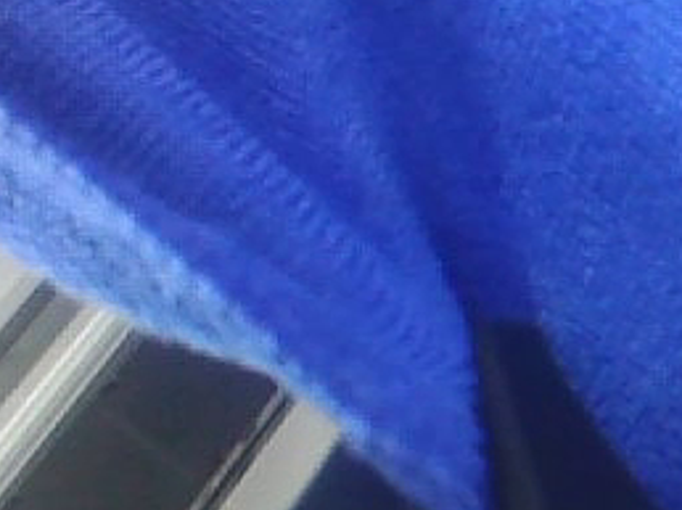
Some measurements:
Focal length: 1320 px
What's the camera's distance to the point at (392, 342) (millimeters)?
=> Approx. 105 millimeters
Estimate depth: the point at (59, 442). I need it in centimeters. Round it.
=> Approx. 36 centimeters
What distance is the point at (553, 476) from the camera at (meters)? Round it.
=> Approx. 0.09 meters
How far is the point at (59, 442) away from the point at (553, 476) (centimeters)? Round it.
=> Approx. 28 centimeters
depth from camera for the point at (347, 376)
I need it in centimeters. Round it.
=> Approx. 10 centimeters
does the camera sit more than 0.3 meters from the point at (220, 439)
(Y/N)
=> Y
